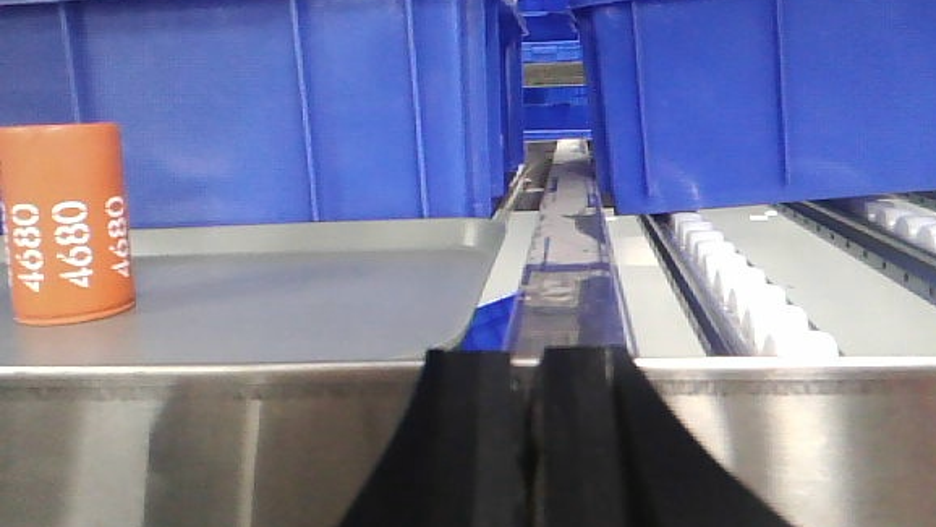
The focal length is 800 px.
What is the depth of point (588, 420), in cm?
9.5
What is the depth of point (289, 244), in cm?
47.4
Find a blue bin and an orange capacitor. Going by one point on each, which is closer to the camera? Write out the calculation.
Blue bin: at (245, 98), depth: about 47.1 cm
Orange capacitor: at (70, 226), depth: about 32.5 cm
Comparison: 32.5 < 47.1
Answer: orange capacitor
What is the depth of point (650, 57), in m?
0.586
